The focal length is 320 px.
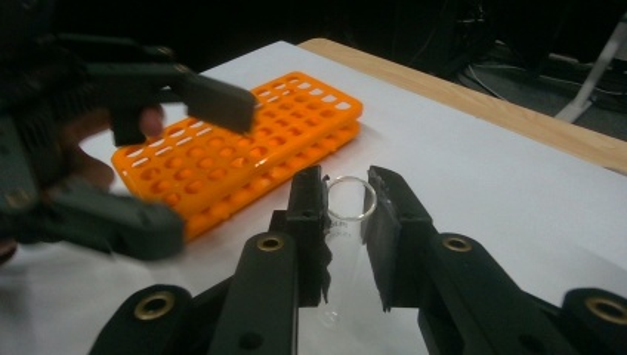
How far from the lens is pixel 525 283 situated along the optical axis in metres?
0.243

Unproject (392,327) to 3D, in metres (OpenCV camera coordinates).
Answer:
(0.056, 0.106, 0.226)

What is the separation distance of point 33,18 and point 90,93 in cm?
3.2

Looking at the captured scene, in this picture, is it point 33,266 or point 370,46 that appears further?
point 370,46

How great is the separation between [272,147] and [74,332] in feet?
0.697

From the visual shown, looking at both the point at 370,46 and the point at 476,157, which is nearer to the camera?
the point at 476,157

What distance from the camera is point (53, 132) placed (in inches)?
4.88

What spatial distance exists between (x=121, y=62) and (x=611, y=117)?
1.861m

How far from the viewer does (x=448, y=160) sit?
34.7 centimetres

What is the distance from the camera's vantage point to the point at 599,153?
369 mm

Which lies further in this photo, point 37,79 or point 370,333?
point 370,333

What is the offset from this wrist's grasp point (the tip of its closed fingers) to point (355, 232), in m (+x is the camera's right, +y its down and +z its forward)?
(0.003, 0.009, -0.024)

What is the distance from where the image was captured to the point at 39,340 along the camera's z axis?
0.235 metres

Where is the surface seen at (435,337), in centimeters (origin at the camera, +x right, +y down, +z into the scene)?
(2.5, 3.3, 6.6)

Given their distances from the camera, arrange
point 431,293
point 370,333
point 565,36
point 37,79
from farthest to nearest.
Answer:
point 565,36, point 370,333, point 37,79, point 431,293

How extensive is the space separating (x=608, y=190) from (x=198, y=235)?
389 mm

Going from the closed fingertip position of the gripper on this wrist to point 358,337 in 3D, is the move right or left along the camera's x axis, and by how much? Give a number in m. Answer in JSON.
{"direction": "right", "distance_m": 0.023}

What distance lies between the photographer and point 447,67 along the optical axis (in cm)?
163.0

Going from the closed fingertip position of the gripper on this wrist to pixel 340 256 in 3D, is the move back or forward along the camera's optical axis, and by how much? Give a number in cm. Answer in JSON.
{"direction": "back", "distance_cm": 2.2}

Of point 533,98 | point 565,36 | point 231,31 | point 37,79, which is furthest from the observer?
point 565,36

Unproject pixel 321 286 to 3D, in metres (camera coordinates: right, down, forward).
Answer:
(0.002, 0.028, 0.082)

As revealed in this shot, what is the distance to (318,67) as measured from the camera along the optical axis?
0.529 meters

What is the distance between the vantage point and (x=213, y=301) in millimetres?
64

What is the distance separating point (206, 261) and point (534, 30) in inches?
70.40

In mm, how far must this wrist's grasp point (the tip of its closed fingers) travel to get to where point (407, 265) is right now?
40

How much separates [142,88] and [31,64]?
42 mm

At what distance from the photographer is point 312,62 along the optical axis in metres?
0.542
